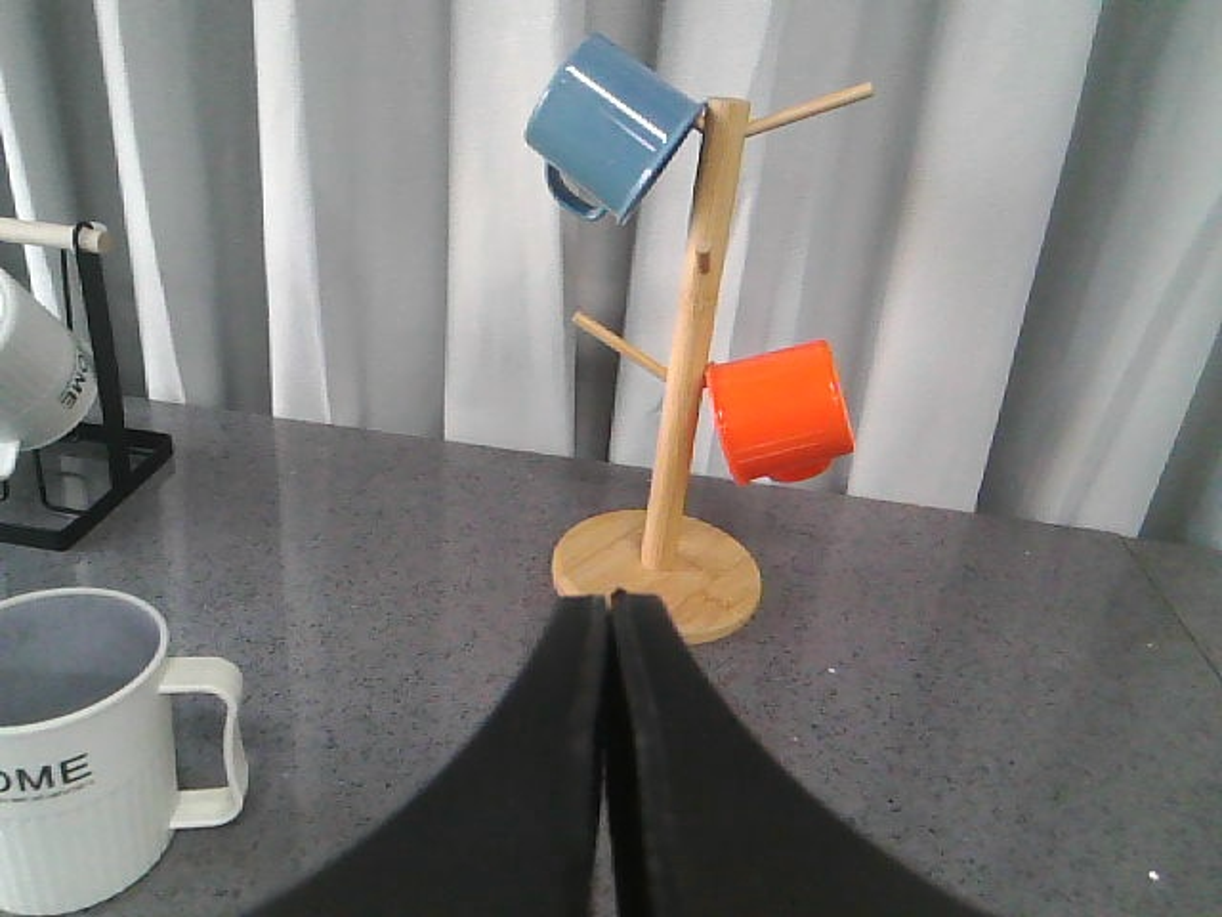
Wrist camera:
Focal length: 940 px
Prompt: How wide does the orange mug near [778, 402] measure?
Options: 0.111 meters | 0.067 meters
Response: 0.067 meters

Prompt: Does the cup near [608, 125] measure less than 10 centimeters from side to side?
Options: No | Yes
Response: Yes

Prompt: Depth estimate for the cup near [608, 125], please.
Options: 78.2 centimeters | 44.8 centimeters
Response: 44.8 centimeters

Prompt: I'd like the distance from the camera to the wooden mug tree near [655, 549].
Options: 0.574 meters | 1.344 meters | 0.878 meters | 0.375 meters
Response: 0.574 meters

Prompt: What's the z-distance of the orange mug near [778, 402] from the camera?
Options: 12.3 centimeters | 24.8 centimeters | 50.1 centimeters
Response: 50.1 centimeters

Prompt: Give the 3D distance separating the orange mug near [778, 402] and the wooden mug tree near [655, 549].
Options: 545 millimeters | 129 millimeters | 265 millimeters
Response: 129 millimeters

